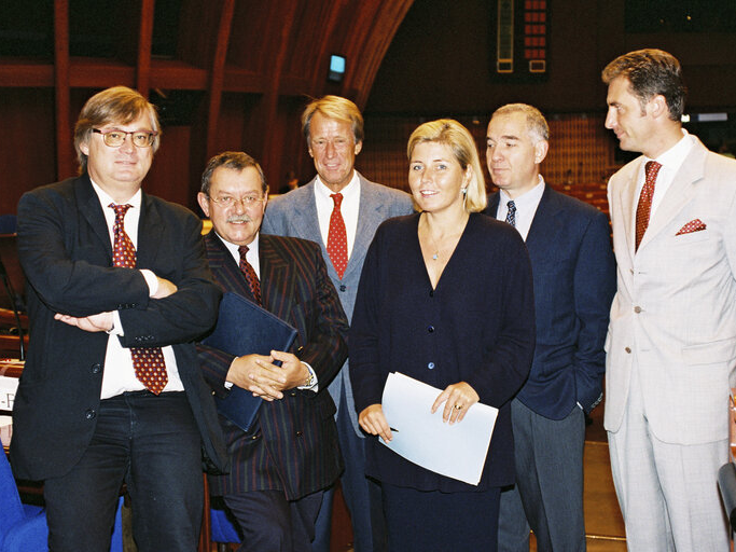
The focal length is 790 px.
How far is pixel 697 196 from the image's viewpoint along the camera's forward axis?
2425 mm

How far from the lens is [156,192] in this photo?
990 cm

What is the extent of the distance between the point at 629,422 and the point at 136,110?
1790mm

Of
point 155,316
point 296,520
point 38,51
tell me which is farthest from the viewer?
point 38,51

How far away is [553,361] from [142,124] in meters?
1.49

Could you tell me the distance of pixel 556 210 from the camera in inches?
106

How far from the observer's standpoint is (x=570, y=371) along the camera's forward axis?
8.63ft

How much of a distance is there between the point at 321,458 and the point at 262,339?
17.5 inches

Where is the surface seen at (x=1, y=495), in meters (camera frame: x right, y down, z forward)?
(-1.01, 0.60, 2.16)

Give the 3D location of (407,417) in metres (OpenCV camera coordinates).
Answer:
(0.12, 0.41, 2.27)

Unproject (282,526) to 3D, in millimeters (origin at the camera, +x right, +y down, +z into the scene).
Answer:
(-260, 764, 2395)

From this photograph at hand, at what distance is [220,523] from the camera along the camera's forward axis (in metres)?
2.88

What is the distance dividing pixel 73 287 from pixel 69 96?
7.16 meters

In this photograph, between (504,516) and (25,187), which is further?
(25,187)

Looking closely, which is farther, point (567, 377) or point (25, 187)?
point (25, 187)

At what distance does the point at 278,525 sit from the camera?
2.38m

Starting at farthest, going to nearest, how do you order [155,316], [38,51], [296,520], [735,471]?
[38,51]
[296,520]
[155,316]
[735,471]

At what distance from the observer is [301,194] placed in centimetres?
322

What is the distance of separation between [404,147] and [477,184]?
12714 mm

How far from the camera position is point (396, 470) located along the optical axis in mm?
2346

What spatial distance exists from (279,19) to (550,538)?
348 inches

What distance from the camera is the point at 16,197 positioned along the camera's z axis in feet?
28.3

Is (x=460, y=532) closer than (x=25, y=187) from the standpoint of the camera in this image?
Yes
